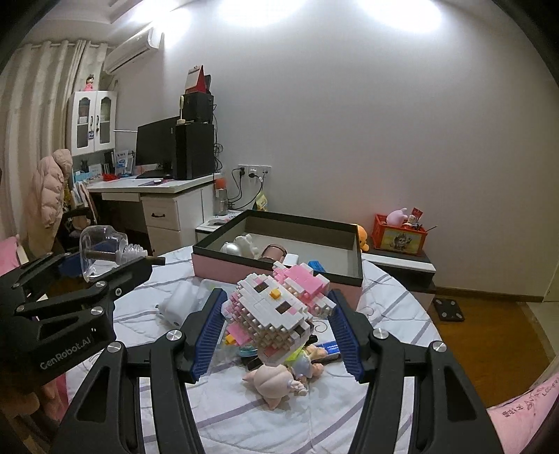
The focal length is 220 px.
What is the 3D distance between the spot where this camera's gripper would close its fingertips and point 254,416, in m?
0.13

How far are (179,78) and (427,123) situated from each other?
189.4 centimetres

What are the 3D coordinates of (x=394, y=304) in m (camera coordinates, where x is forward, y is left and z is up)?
(0.301, -0.193, -0.105)

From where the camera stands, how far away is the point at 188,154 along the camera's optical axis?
3.818ft

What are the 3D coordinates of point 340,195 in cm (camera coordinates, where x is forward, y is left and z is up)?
(133.5, -42.4, 28.9)

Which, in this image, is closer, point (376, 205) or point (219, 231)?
point (219, 231)

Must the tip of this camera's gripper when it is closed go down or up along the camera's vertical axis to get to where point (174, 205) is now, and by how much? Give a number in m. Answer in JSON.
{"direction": "up", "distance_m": 0.219}

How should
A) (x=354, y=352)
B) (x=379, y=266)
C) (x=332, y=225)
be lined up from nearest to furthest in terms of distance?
(x=354, y=352), (x=332, y=225), (x=379, y=266)

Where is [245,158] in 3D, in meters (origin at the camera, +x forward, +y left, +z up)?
(1.419, 0.206, 0.562)

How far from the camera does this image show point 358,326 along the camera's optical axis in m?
0.08

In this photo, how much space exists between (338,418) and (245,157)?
1497 mm

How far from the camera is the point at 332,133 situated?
1.20 m

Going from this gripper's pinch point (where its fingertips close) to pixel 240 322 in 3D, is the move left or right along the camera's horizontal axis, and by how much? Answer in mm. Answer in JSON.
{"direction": "left", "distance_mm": 18}

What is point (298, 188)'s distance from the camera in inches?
55.14

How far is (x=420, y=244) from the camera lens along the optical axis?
1087mm

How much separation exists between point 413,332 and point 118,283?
34.0 cm

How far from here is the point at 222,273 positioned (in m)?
0.34

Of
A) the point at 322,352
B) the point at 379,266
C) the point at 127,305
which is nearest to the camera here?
the point at 322,352

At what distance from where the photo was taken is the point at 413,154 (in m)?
1.08

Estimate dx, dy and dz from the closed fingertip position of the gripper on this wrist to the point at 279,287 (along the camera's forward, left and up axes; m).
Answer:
(-0.027, -0.001, 0.013)

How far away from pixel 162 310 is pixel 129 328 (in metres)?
0.06

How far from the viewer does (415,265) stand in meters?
1.00

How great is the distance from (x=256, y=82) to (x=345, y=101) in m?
0.61

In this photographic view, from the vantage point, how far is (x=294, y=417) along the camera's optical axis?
15.2 centimetres

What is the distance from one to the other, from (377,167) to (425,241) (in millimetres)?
629

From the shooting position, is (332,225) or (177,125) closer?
(332,225)

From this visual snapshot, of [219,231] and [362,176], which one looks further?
[362,176]
